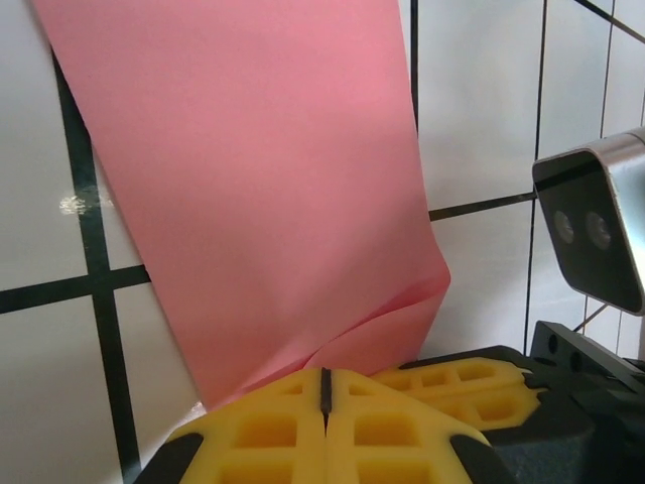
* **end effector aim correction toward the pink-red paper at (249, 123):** left by 1.8 cm and up by 5.6 cm
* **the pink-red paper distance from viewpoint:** 9.4 cm
